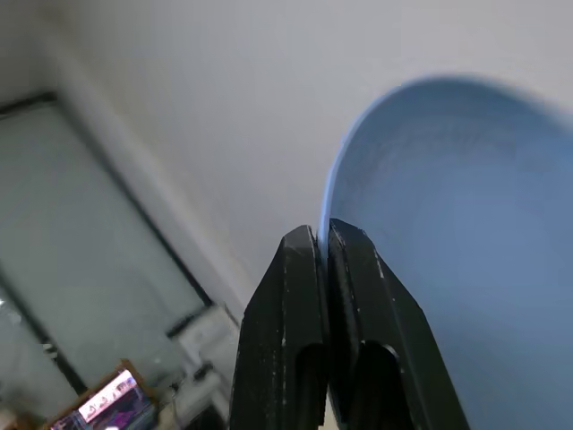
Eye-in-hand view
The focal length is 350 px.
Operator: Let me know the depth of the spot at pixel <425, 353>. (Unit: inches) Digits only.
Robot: 2.4
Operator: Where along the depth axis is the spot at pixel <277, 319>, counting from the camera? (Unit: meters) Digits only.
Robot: 0.064
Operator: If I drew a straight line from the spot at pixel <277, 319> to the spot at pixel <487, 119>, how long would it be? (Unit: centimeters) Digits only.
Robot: 14.0
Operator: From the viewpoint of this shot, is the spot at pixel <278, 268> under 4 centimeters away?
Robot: no
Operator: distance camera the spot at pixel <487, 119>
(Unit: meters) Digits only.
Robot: 0.153
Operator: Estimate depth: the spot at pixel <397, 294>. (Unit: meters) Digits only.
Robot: 0.070
